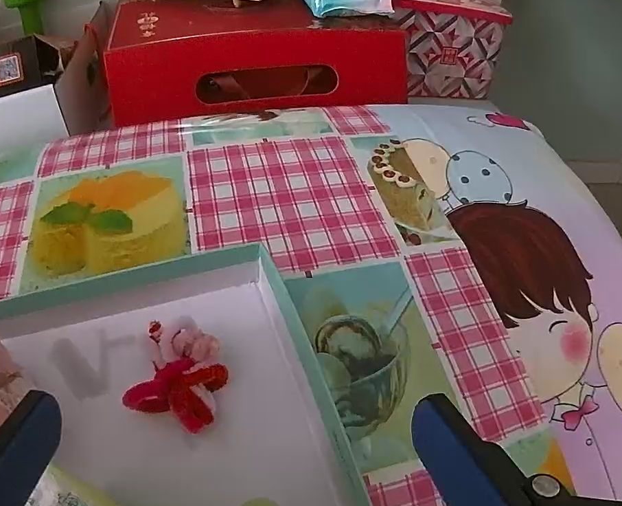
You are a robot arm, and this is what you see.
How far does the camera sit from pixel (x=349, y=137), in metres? 0.333 m
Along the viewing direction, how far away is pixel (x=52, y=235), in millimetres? 244 mm
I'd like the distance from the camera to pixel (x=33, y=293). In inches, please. 7.2 in
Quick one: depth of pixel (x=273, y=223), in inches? 10.6 in
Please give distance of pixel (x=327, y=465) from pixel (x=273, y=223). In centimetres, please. 15.3 cm
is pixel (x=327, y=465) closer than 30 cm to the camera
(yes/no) yes
